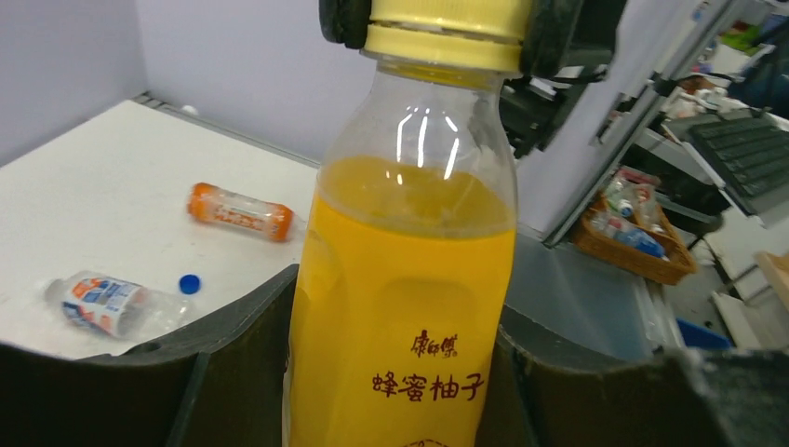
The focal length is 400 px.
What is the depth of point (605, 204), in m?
0.988
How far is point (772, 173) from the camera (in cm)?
60.0
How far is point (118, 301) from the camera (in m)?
0.512
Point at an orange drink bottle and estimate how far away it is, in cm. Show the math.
Position in the image: (237, 209)
Endpoints: (189, 199), (291, 226)
Span in pixels = sqrt((291 - 189)^2 + (226 - 199)^2) = 106 px
Real span ≈ 17.6 cm
Distance = focal length * real span / span in pixels = 400 * 17.6 / 106 = 66.4 cm
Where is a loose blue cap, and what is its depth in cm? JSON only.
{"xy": [190, 283], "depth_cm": 62.2}
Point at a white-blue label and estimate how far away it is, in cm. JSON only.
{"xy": [107, 303], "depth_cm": 50.6}
